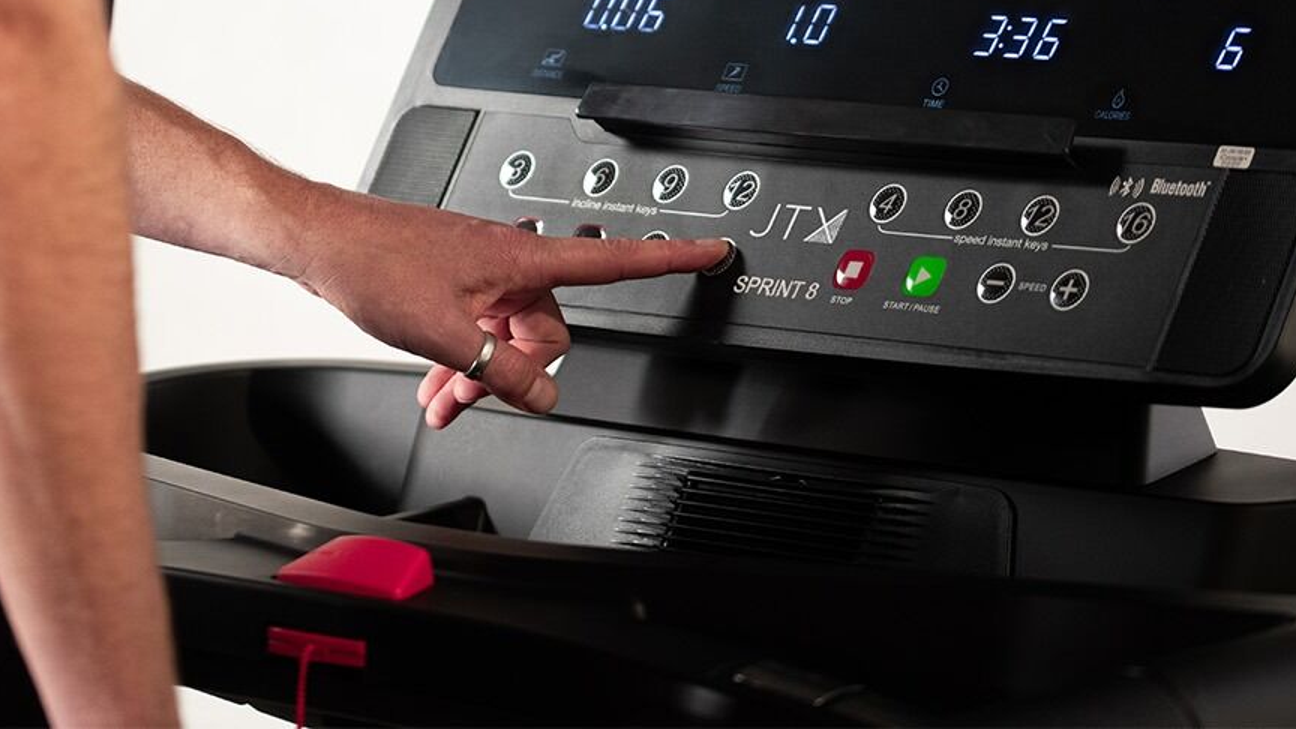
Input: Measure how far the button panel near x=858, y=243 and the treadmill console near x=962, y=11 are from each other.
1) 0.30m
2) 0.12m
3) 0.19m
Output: 2)
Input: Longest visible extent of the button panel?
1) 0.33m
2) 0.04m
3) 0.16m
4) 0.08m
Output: 1)
